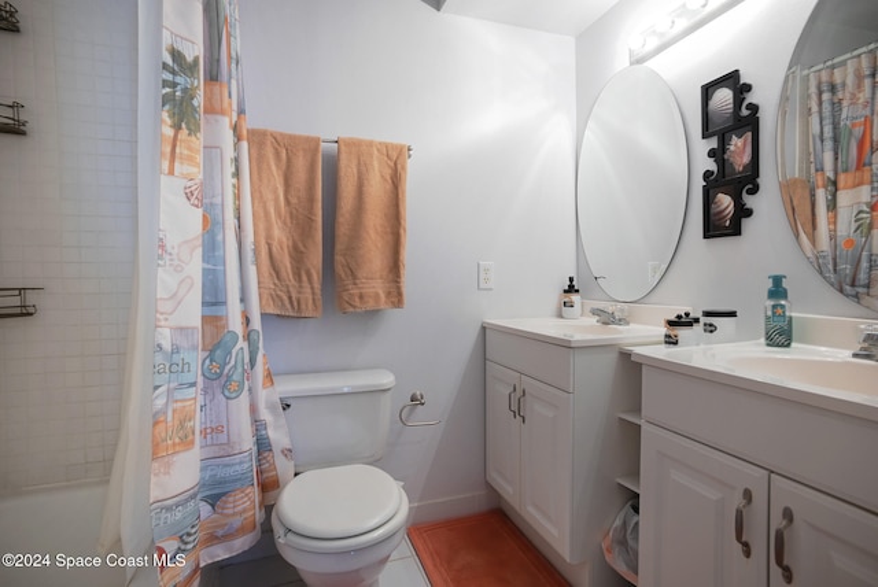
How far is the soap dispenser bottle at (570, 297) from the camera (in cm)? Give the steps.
Edges: (571, 275), (570, 319)
Actual size ≈ 20.5 cm
Size in the image = √((571 - 570)² + (319 - 275)²) = 44 px
Focal length ≈ 410 px
Distance = focal length × actual size / size in the image = 410 × 20.5 / 44 = 191.0 cm
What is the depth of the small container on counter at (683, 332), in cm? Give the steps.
Edges: (663, 335), (698, 335)
Actual size ≈ 10.6 cm
Size in the image = 698 - 663 = 35 px
Distance = focal length × actual size / size in the image = 410 × 10.6 / 35 = 124.2 cm
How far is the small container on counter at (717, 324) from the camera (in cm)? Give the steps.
Edges: (700, 317), (737, 317)
Actual size ≈ 11.5 cm
Size in the image = 737 - 700 = 37 px
Distance = focal length × actual size / size in the image = 410 × 11.5 / 37 = 127.4 cm
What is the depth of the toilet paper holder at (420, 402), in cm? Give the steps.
Edges: (398, 420), (440, 420)
Actual size ≈ 18.0 cm
Size in the image = 440 - 398 = 42 px
Distance = focal length × actual size / size in the image = 410 × 18.0 / 42 = 175.7 cm
